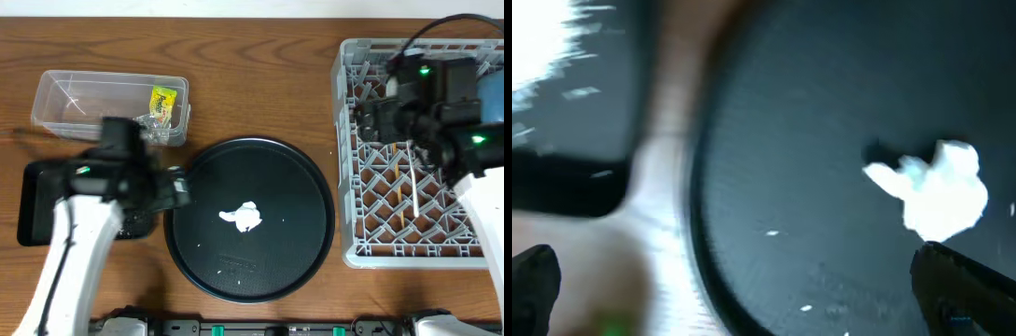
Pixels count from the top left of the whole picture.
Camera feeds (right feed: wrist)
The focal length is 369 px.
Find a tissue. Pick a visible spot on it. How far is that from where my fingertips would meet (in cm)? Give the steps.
Where the fingertips would meet: at (732, 262), depth ≈ 9.5 cm
Tissue: at (938, 191), depth ≈ 23.8 cm
Ahead = object depth - fingertip depth = 23.8 - 9.5 = 14.3 cm
Right of the fingertips ≈ 13.2 cm
Down from the fingertips ≈ 0.5 cm
Total distance = sqrt(ahead^2 + right^2 + down^2) = sqrt(14.3^2 + 13.2^2 + 0.5^2) = 19.5 cm
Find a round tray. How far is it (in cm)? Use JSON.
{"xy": [848, 62], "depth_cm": 22.8}
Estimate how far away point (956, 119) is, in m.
0.251
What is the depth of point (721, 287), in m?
0.252
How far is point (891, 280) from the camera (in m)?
0.281
